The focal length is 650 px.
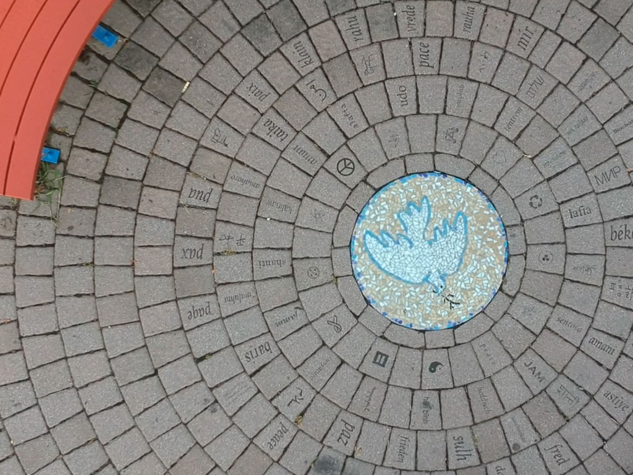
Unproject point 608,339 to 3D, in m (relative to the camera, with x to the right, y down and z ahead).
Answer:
(2.13, 0.75, 4.53)

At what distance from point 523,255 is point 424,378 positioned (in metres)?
1.16

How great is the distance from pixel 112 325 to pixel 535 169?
326cm

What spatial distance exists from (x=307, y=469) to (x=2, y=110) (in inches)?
125

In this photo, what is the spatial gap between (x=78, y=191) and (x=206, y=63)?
4.25 ft

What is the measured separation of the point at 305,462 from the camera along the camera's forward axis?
4776 mm

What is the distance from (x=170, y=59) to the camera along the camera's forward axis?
4914mm

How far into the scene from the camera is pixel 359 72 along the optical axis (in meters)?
4.77

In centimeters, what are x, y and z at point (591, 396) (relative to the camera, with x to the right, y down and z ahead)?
(200, 116, 452)

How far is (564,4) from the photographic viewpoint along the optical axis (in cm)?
459

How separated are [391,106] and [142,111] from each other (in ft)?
5.88

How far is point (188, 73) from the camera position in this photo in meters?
4.89

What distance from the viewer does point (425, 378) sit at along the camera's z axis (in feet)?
15.4

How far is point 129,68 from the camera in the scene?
16.2 feet

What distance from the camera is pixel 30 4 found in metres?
4.53

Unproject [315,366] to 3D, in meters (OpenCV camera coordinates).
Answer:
(0.00, 0.94, 4.80)

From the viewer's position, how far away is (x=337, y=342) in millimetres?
4797

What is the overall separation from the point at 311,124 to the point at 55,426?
9.29ft
